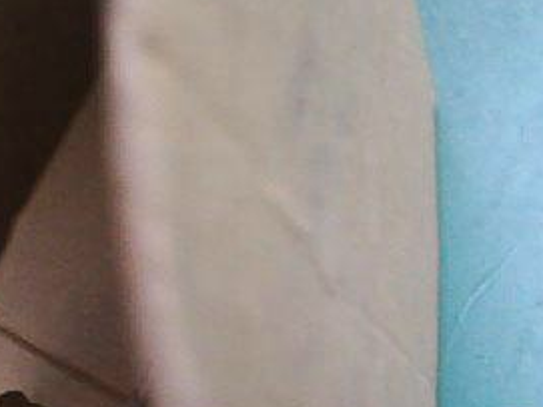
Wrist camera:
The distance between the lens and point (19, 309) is 0.246 m.
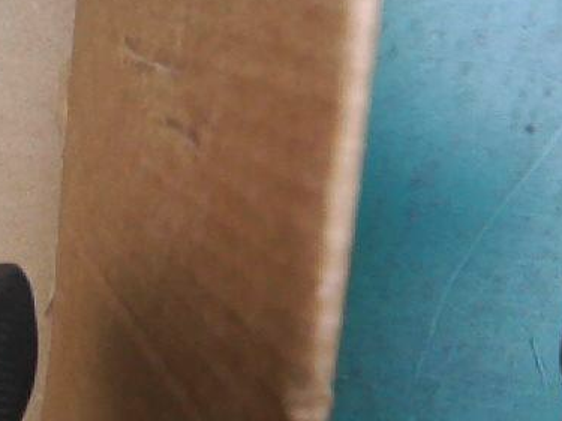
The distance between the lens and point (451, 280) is 0.184 m.
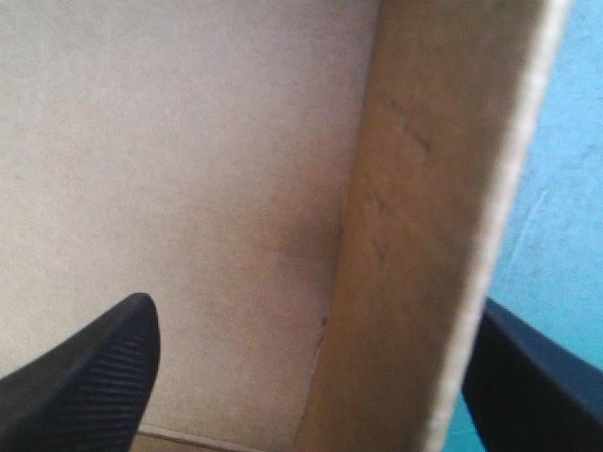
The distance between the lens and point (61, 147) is 0.164 m.
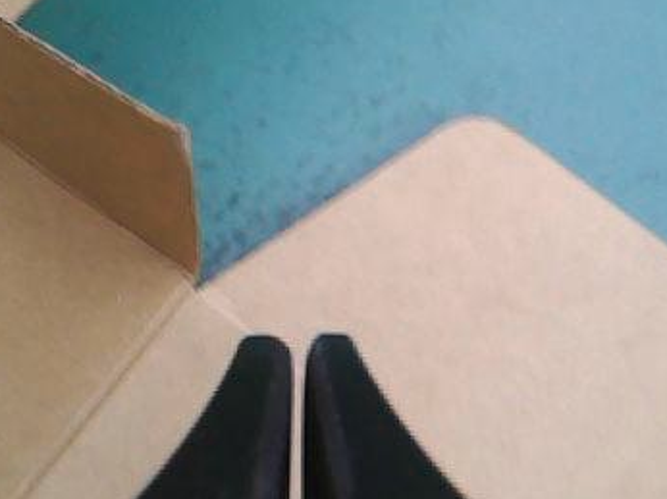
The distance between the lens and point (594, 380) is 0.296 m.
